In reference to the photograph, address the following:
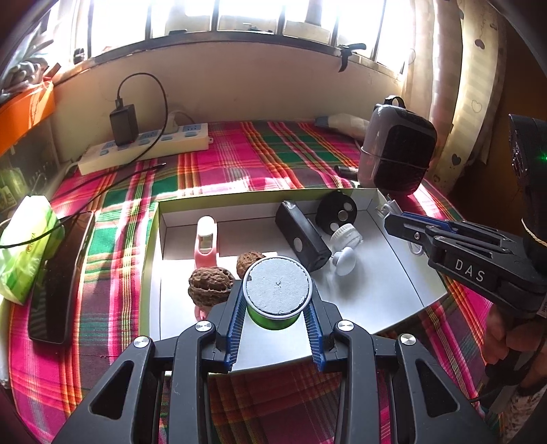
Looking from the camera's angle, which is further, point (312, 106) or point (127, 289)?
point (312, 106)

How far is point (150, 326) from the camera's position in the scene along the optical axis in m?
0.112

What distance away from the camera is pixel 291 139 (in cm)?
38.5

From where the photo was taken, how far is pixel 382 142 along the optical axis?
22.5 cm

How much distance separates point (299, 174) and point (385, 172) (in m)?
0.123

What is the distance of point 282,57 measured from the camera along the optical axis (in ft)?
1.118

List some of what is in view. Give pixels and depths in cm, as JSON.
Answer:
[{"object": "green jar", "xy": [278, 296], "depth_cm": 9.6}, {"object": "pink clip", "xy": [205, 240], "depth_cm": 16.5}, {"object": "black disc", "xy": [337, 212], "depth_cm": 20.5}, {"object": "black block", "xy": [301, 240], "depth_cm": 17.9}, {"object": "white box", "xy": [403, 293], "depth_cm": 17.4}, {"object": "white knob", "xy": [344, 246], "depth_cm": 18.3}]

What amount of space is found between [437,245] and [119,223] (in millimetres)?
288

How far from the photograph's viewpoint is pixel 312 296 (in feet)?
0.327

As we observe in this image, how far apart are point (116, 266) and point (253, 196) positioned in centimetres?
15.1

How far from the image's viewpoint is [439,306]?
0.164 meters

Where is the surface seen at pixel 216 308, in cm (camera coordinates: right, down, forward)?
(-2.7, 3.6, 9.3)

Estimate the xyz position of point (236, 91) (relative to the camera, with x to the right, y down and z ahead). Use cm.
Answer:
(-7.9, -30.3, 37.5)

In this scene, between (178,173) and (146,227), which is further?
(178,173)

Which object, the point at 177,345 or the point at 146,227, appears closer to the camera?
the point at 177,345

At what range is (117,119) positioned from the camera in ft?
0.776

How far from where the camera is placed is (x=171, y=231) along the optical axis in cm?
19.1
